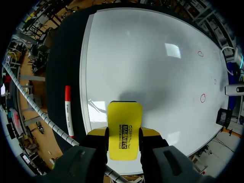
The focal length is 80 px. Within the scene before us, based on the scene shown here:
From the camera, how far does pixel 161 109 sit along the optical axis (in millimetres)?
168

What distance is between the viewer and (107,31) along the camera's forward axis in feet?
0.52

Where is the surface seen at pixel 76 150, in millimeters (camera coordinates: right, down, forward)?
(-39, 46, 44)

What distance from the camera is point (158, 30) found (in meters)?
0.16

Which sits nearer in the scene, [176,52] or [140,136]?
[140,136]

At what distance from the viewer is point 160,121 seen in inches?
6.67

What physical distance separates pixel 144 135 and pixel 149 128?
10.4 centimetres

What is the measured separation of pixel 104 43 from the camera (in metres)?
0.16

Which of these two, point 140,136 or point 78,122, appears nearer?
point 140,136

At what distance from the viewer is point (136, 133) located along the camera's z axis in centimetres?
9.6

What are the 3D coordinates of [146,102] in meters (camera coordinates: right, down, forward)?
(0.047, 0.020, 0.167)

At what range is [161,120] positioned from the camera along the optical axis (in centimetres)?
16.9

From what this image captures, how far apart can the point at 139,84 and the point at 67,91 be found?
169 millimetres

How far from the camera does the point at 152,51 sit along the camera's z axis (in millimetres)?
162

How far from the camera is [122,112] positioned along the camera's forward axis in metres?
0.10

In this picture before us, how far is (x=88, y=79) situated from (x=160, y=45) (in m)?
0.19

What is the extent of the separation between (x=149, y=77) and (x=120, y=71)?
0.06 meters

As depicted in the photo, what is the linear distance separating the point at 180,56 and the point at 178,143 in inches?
10.30

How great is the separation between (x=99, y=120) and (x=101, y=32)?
21.6cm

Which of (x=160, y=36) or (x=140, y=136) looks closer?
(x=140, y=136)

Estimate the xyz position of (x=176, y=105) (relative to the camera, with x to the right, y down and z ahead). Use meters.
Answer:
(0.130, 0.029, 0.168)
